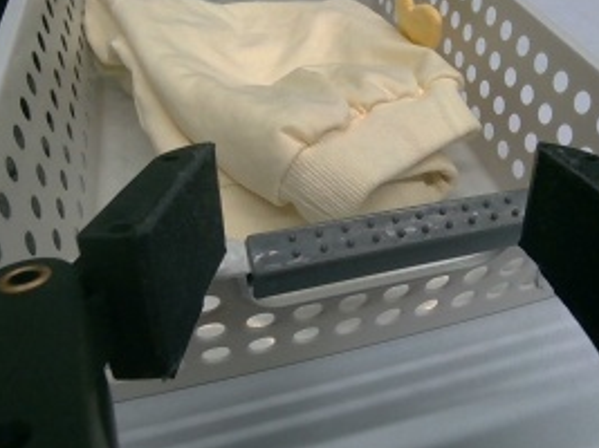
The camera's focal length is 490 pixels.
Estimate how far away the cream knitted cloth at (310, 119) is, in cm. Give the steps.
True size ~ 14.3 cm
Endpoints: (137, 104), (470, 133)
Size in pixels = sqrt((470 - 137)**2 + (133 - 104)**2) = 334 px
Depth = focal length * true size / size in pixels = 490 * 14.3 / 334 = 21.0 cm
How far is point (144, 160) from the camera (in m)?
0.243
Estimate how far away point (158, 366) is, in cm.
7.7
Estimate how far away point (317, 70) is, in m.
0.232
